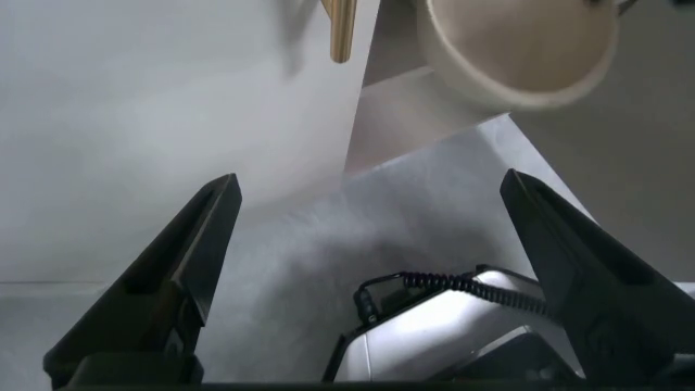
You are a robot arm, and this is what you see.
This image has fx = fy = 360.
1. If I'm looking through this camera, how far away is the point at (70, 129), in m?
Approximately 0.192 meters.
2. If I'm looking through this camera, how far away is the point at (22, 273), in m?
Approximately 0.348 meters.
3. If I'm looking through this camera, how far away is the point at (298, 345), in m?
Approximately 0.683 meters.
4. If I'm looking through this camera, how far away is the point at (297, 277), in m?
Approximately 0.712 meters.
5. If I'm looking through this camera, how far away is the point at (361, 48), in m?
Approximately 0.245 meters.
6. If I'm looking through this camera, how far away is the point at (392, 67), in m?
Approximately 0.378 meters.
